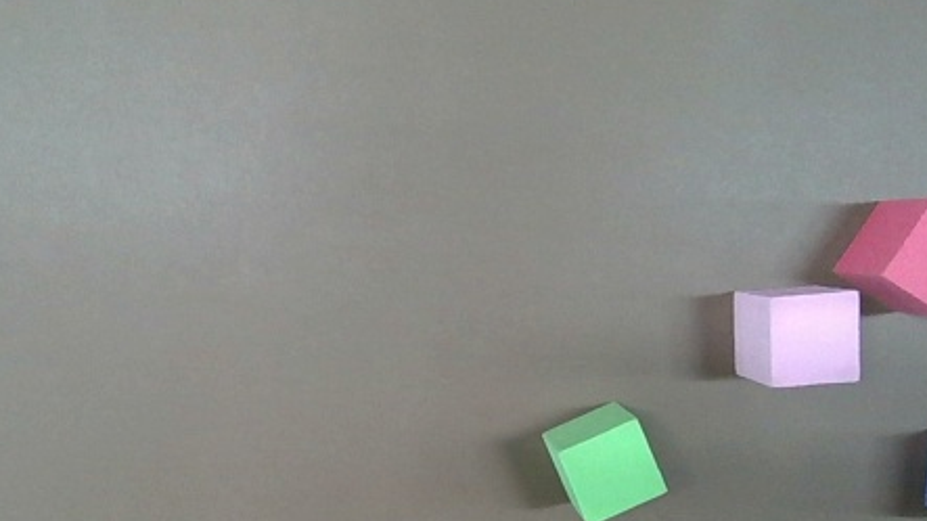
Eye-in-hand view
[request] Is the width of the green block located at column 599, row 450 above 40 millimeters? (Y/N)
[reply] Y
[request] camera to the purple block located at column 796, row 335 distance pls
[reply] Looks like 545 millimeters.
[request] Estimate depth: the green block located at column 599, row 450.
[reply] 563 millimeters, roughly.
